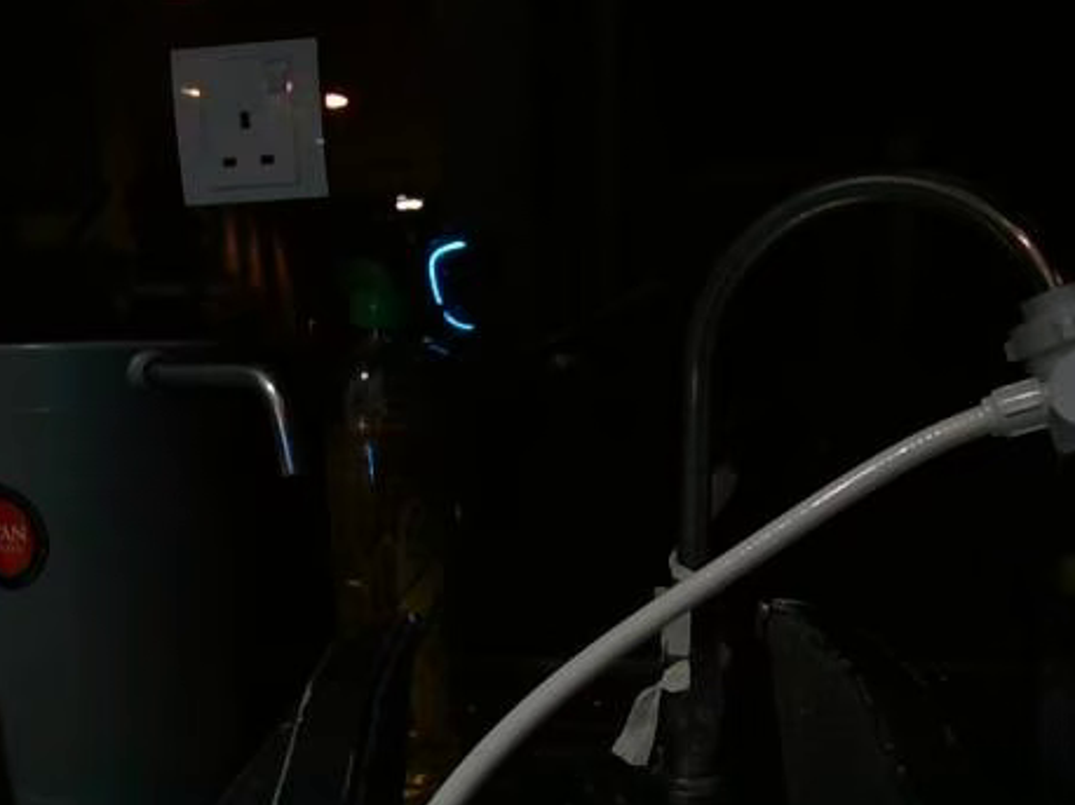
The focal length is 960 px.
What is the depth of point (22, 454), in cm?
40.9
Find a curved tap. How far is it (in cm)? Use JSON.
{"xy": [700, 418], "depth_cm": 46.0}
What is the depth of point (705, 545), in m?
0.474
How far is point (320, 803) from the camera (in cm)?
7.3
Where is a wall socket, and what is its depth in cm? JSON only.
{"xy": [249, 118], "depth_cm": 51.8}
